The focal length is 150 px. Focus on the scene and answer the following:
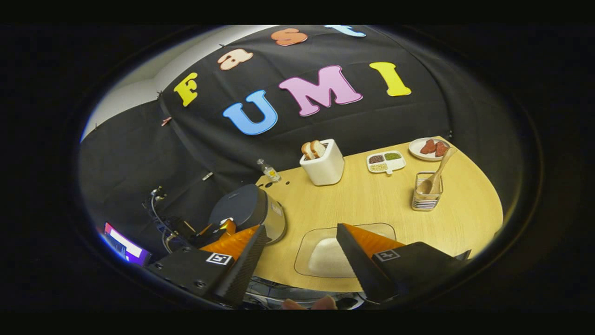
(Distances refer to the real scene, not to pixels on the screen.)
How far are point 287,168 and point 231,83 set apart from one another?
0.777 metres

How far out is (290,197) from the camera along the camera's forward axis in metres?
0.741

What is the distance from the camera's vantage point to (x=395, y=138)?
2.406 feet

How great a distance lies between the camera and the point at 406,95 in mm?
548

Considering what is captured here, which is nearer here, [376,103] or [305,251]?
[305,251]

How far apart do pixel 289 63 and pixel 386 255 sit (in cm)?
87.4

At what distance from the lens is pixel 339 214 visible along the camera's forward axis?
49.2 cm

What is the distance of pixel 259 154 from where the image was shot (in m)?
1.005

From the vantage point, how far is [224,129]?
0.896m

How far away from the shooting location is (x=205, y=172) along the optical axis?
102.0 centimetres

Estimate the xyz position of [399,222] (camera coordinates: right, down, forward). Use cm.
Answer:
(29.5, 17.1, 33.4)

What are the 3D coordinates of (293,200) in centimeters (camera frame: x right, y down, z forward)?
(-2.5, 16.4, 70.9)

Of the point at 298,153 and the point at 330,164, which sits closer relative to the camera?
the point at 330,164

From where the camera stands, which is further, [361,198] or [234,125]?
[234,125]

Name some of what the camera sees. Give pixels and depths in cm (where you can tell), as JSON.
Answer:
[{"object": "small bottle", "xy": [268, 170], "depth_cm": 89.5}, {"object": "wooden spoon", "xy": [434, 179]}, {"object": "cooker", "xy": [246, 209]}, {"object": "lit screen", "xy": [125, 246]}, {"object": "divided seasoning dish", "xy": [386, 161], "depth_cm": 56.7}, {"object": "wire chopstick holder", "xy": [427, 197]}]

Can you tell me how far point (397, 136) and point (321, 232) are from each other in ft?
2.466

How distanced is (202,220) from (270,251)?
1148mm

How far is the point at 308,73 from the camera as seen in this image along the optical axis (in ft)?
1.989
